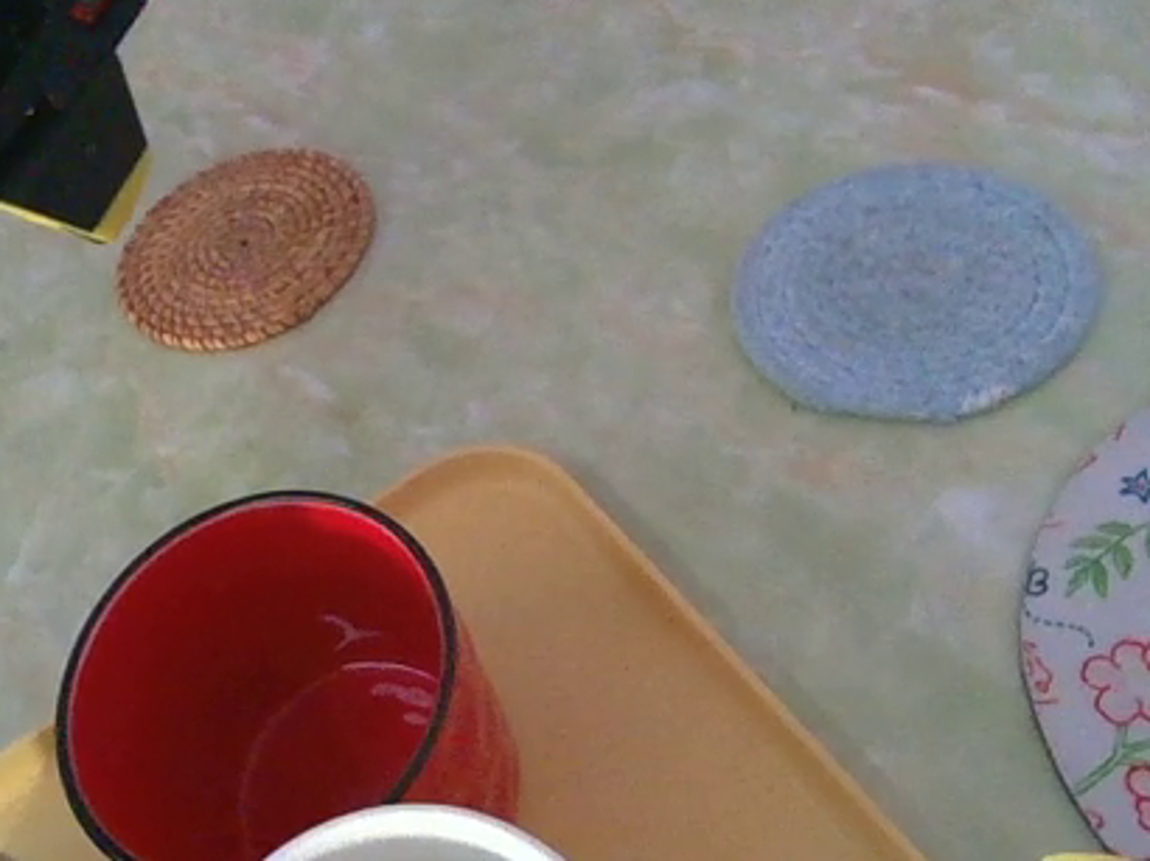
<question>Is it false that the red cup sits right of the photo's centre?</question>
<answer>Yes.</answer>
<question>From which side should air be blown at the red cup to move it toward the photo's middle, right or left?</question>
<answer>Left.</answer>
